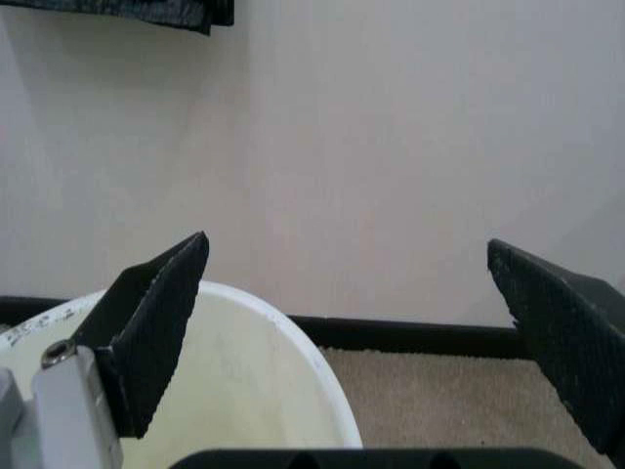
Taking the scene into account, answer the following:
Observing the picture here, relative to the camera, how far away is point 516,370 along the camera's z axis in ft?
1.89

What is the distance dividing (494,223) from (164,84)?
1.707 ft

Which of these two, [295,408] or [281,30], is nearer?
[295,408]

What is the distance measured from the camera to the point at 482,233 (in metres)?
0.51

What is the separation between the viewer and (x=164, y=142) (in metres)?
0.46

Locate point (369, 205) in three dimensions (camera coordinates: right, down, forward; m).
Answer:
(0.094, -0.037, 0.498)

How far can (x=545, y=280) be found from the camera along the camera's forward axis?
91mm

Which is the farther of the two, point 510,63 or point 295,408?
point 510,63

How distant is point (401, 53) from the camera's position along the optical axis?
41.7cm

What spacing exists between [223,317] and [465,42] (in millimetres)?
392

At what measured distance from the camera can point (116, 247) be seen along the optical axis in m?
0.53

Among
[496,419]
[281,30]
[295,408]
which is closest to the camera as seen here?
[295,408]

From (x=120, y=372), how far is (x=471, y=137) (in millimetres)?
493

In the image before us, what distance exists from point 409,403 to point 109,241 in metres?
0.54

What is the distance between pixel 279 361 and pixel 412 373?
390 millimetres

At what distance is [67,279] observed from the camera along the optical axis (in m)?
0.55

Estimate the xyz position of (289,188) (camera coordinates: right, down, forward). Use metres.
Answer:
(-0.031, -0.056, 0.488)

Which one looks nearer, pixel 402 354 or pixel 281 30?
pixel 281 30

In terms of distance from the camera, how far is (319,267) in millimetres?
541

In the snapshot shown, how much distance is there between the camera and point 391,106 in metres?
0.44

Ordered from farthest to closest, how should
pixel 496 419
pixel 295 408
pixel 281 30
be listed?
1. pixel 496 419
2. pixel 281 30
3. pixel 295 408

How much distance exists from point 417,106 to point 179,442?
1.360 ft

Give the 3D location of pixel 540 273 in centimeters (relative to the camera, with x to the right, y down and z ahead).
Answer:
(6.8, 0.8, 9.3)
